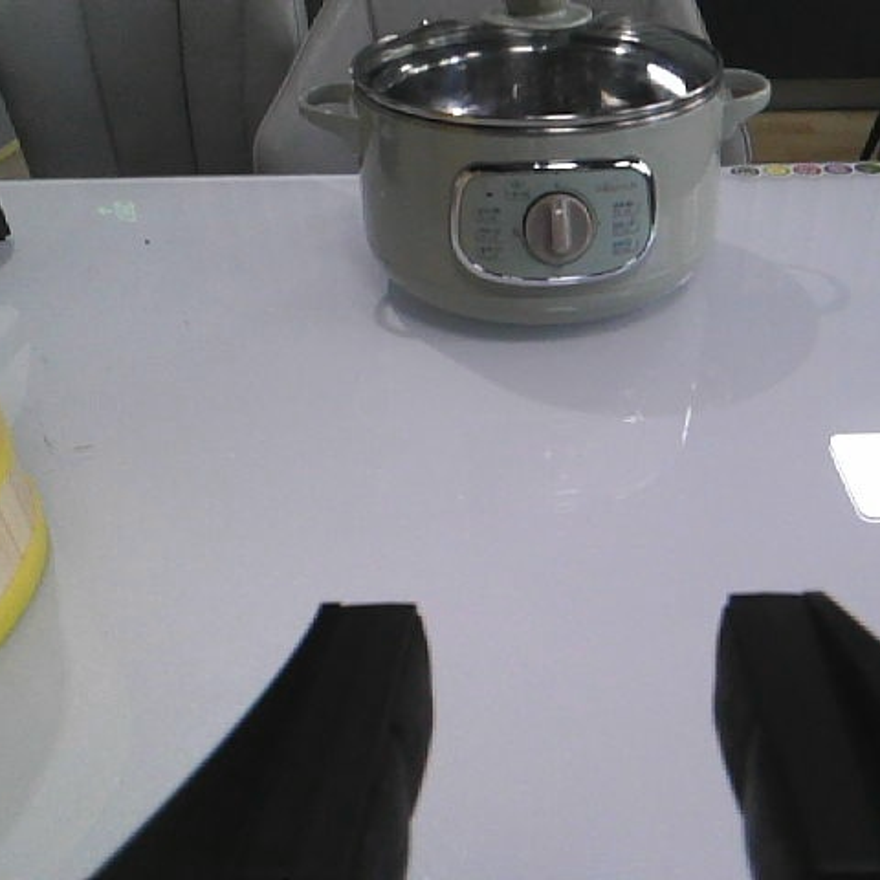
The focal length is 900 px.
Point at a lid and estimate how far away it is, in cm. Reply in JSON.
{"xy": [600, 92], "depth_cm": 55.5}
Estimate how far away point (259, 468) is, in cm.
48.4
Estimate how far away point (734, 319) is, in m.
0.611
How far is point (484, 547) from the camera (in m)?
0.423
